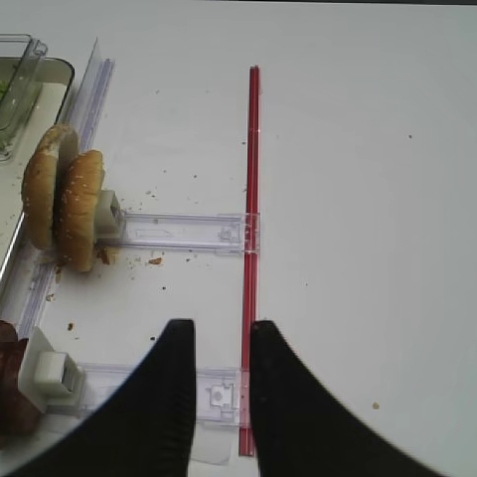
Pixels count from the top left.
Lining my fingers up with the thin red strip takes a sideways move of sixteen millimetres to the right.
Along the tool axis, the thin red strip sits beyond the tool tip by one hundred forty-two millimetres.
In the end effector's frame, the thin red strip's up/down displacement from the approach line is one hundred seventy-one millimetres down.
